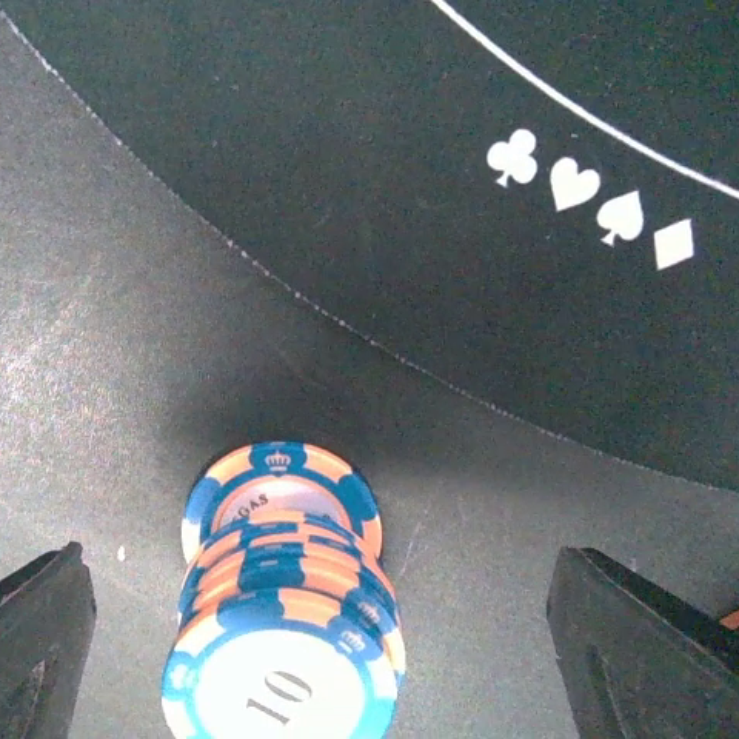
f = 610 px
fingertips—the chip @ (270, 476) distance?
0.026 meters

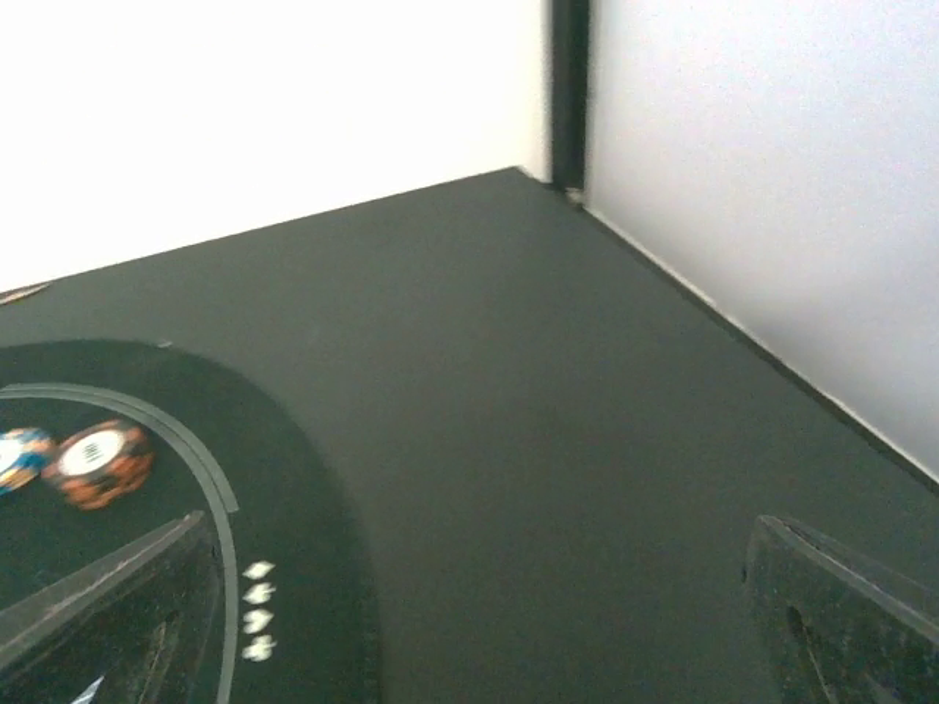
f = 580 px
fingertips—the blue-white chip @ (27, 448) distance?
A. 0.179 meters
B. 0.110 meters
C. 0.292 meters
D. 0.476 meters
C. 0.292 meters

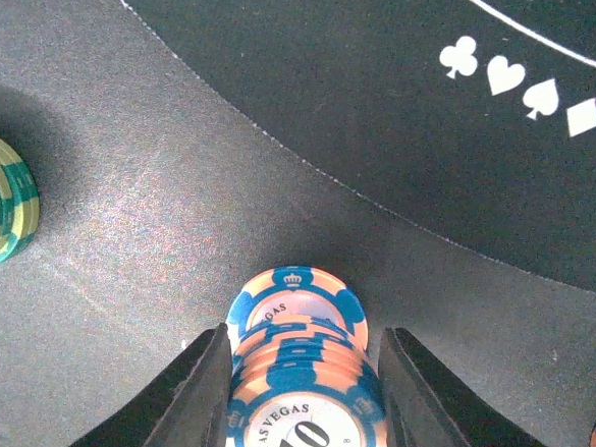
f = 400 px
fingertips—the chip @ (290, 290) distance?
0.017 meters

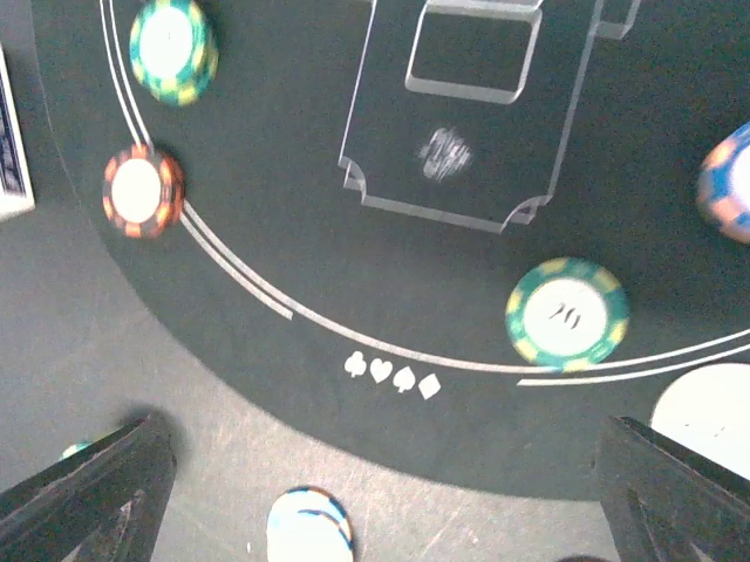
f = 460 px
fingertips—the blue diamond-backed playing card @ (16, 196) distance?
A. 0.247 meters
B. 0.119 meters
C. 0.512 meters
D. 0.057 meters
A. 0.247 meters

